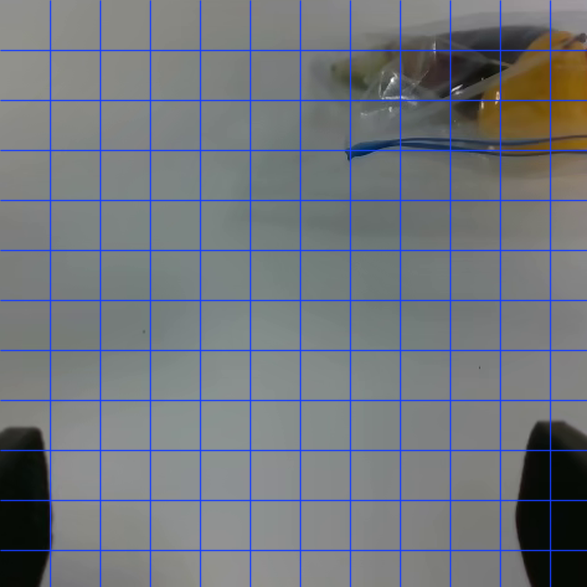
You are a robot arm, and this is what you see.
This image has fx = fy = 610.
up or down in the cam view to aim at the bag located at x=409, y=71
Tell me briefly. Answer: In the picture, up.
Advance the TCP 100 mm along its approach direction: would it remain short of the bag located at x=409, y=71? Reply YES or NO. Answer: YES
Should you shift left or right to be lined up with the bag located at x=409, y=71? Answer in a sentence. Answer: I'm going with right.
